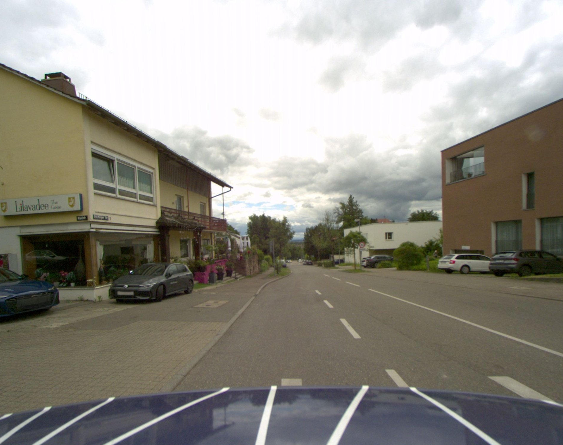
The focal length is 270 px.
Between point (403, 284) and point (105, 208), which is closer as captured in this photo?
point (105, 208)

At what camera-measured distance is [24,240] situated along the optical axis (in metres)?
9.96

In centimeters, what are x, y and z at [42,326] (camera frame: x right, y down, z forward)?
(-624, 270, 665)

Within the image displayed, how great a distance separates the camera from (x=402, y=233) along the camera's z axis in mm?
49194

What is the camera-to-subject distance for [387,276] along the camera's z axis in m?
19.6

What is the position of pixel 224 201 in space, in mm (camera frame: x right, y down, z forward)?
(-5055, -1719, 24003)

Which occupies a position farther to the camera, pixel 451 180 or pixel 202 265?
pixel 451 180

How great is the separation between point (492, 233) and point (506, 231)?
0.86 metres

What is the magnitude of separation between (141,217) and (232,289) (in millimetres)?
5933

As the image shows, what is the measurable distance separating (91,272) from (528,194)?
26816mm

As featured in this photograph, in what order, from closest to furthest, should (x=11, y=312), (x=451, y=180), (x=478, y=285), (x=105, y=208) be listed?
1. (x=11, y=312)
2. (x=105, y=208)
3. (x=478, y=285)
4. (x=451, y=180)

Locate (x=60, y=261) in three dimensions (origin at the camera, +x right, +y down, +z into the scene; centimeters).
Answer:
(-1129, 203, 1338)

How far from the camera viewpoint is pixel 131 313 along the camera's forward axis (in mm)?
8050

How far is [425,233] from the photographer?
161ft

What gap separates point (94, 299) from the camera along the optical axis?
31.1ft

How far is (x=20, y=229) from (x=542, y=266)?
24.5 m

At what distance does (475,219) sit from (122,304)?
2650cm

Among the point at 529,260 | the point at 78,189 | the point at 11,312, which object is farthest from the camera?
the point at 529,260

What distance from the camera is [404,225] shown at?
4930cm

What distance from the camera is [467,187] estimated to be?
24.5m

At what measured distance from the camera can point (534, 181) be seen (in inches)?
777

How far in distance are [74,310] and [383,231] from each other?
1882 inches

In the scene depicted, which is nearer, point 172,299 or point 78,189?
point 78,189
